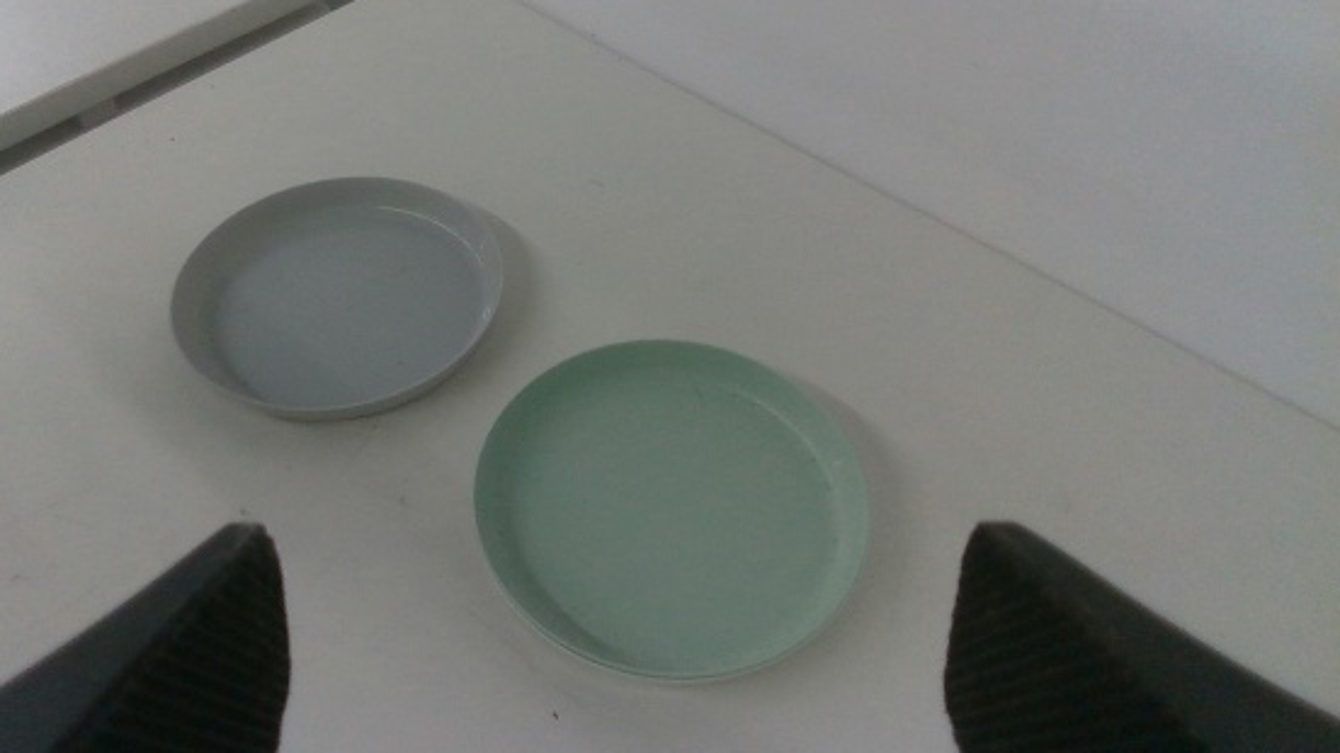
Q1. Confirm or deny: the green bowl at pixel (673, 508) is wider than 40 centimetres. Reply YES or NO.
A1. NO.

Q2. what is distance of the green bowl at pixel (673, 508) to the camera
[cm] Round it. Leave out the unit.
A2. 54

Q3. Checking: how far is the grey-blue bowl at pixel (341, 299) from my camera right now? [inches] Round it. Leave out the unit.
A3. 25

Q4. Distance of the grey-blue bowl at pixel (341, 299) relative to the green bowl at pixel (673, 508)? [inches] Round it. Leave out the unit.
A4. 9

